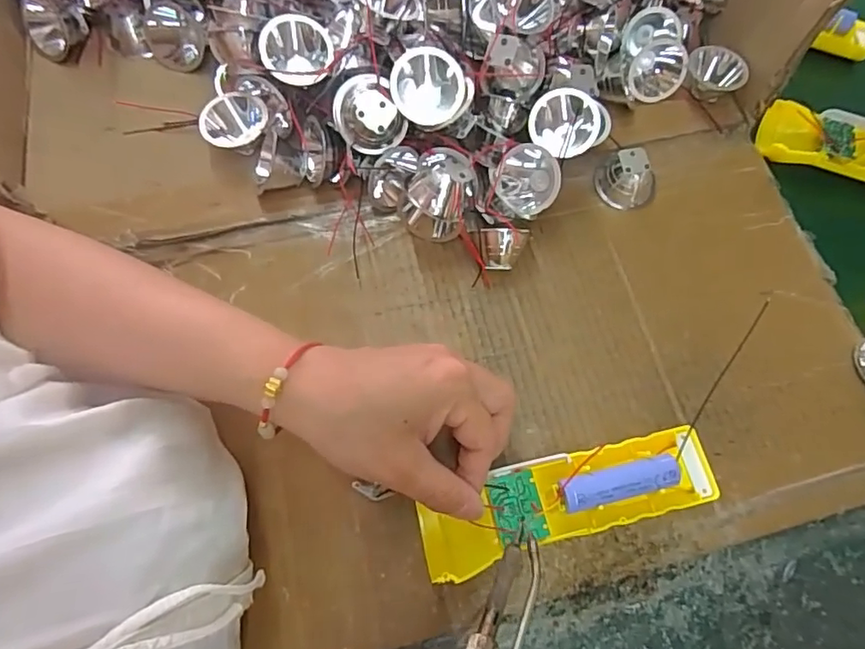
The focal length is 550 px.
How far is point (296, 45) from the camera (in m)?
0.349
